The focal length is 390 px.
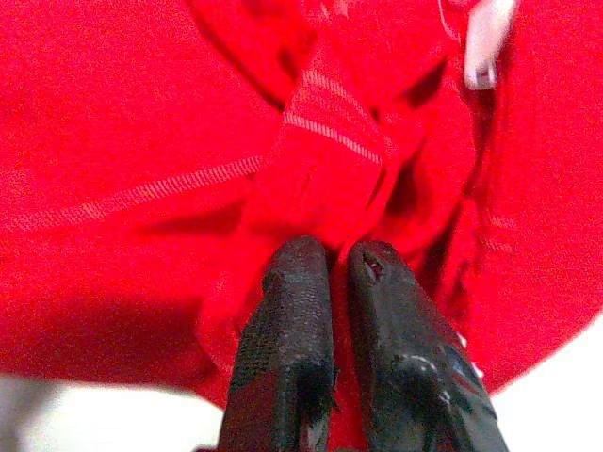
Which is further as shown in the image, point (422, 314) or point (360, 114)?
point (360, 114)

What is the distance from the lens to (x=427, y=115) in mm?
96

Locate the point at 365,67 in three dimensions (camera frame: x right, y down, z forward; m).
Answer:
(0.015, -0.039, 0.095)

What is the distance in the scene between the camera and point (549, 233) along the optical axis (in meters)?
0.09

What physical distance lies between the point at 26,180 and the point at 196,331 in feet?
0.20

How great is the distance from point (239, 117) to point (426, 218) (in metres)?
0.05

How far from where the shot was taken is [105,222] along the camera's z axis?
0.10 metres

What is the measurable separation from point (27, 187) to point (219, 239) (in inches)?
2.01

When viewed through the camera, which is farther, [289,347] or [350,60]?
[350,60]

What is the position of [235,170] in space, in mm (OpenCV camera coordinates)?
(-18, -14, 98)

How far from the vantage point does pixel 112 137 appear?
98mm

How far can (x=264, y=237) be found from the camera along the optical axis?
97 millimetres

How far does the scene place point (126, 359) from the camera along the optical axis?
106 millimetres

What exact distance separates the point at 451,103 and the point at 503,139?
1.5 cm

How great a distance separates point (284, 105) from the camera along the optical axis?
0.10m

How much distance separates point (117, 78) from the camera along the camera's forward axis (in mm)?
96

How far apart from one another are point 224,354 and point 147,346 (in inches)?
0.92

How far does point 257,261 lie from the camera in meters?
0.10

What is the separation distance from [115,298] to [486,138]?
103 millimetres

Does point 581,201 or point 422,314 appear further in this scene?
point 581,201

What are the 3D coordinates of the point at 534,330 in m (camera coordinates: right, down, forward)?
(0.058, 0.026, 0.097)
